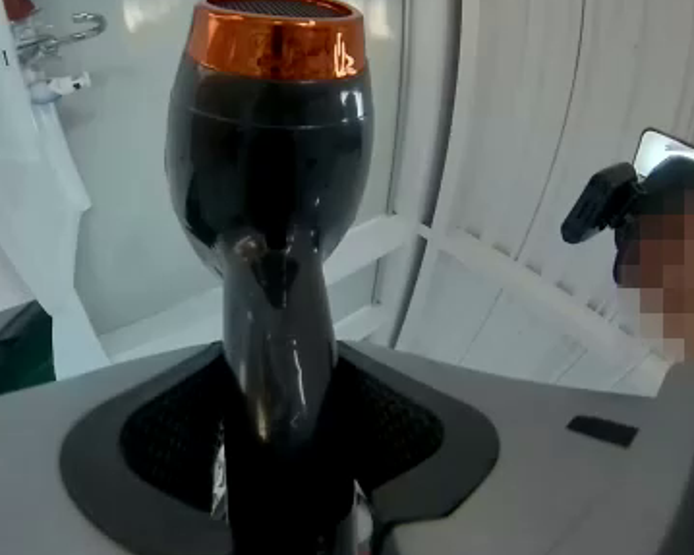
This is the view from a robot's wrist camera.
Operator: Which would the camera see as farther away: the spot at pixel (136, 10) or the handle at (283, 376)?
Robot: Probably the spot at pixel (136, 10).
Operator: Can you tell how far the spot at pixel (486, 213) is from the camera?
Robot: 204.5 cm or so.
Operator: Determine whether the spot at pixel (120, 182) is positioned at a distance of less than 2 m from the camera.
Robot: Yes.
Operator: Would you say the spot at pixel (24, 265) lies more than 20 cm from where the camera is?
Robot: Yes.
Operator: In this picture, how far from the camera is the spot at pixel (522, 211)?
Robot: Around 183.8 cm.
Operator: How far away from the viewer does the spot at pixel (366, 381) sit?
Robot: 9.8 cm.
